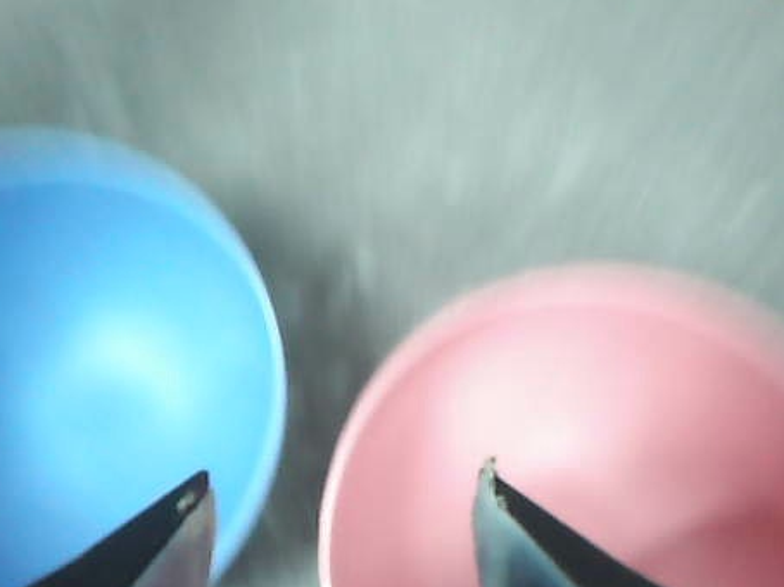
<question>How far do the arm's fingertips sit from the blue bowl at (4, 377)?</question>
<answer>About 6.9 in.</answer>
<question>In the gripper's frame, what is the left/right and up/down move toward the red bowl at (608, 499)?</question>
<answer>Right 3.5 in; down 2.8 in.</answer>
<question>Along the approach vector, what's the offset from the TCP to the red bowl at (608, 499)?</question>
<answer>About 4.2 in.</answer>
